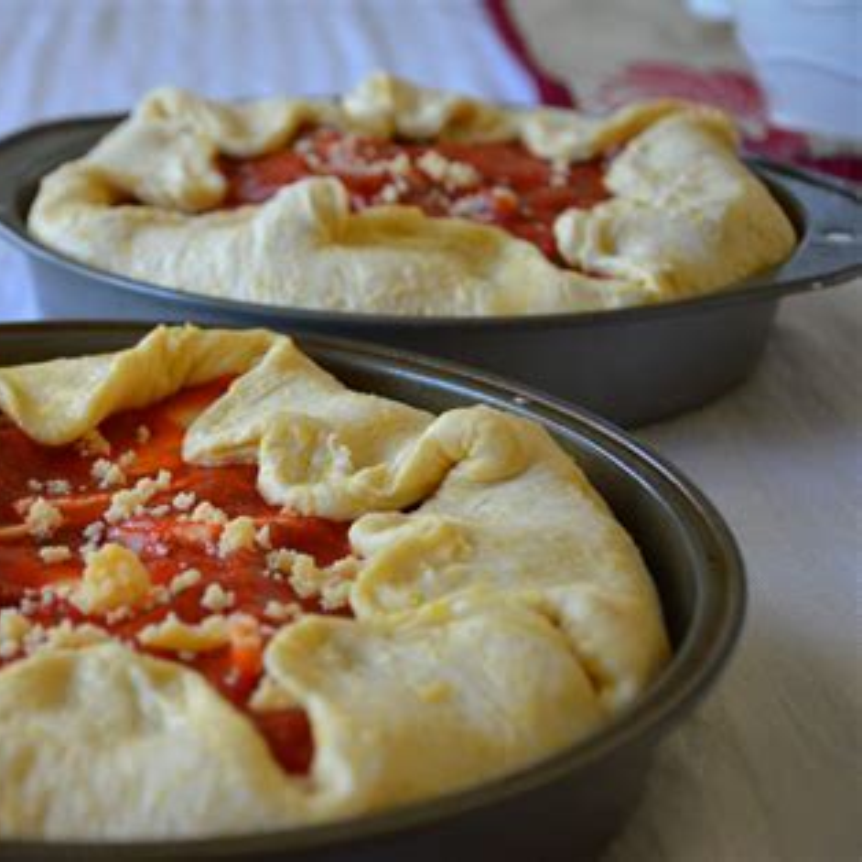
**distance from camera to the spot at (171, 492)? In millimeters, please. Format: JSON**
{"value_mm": 601}

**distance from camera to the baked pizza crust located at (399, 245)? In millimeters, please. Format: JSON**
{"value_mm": 733}

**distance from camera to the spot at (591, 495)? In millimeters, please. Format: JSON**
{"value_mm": 592}

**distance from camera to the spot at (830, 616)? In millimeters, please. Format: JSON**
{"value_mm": 624}

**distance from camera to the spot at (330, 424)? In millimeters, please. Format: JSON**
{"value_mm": 621}

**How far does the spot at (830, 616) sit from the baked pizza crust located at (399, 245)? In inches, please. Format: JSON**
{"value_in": 6.7}

